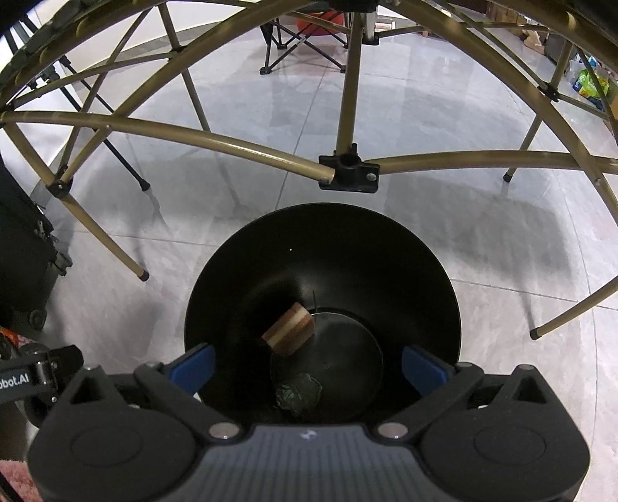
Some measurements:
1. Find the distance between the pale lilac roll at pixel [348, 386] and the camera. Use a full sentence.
No pale lilac roll in view, so I can't say.
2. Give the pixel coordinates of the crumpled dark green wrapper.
[299, 393]
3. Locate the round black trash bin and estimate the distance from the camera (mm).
[386, 239], 256 mm
